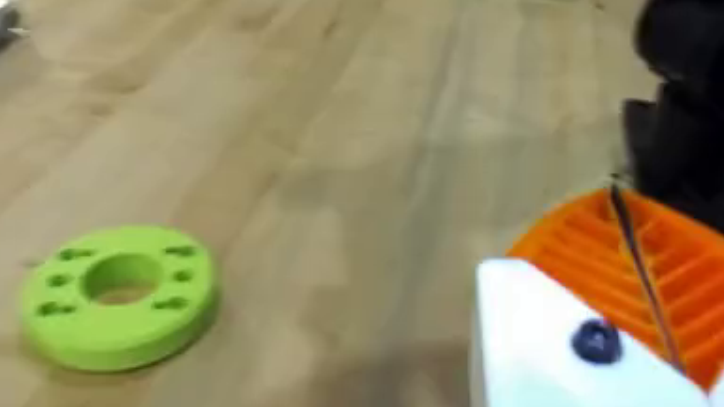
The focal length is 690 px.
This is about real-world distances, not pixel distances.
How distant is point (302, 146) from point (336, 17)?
0.237 meters

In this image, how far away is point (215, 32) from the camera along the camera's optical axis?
0.644 meters

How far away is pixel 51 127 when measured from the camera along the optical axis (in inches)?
19.99

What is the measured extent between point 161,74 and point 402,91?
196 mm

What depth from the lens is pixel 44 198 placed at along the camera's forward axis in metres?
0.445

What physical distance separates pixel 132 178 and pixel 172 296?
0.137 meters

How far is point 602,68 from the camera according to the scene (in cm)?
63.5

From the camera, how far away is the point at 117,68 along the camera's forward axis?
57.8cm

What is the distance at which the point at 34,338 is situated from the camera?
34.2 cm

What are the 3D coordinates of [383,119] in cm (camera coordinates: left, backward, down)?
(-1.8, -53.9, -6.6)

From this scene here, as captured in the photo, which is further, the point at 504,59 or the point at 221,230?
the point at 504,59

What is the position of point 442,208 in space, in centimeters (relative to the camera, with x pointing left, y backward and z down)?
(-5.4, -45.3, 0.3)

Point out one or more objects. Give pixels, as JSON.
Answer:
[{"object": "blue screw", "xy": [592, 343]}]

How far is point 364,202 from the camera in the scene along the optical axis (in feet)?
1.493

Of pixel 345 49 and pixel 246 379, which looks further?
pixel 345 49

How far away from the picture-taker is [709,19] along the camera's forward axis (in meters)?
0.374

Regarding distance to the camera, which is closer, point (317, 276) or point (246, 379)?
point (246, 379)

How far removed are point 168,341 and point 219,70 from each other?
303 millimetres
